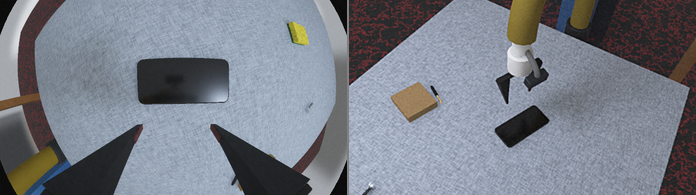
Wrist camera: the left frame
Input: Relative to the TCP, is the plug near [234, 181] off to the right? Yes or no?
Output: yes
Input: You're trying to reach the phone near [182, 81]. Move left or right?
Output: right
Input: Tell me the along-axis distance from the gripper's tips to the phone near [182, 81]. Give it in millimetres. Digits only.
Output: 69
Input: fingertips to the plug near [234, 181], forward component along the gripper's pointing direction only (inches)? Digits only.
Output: 2.0
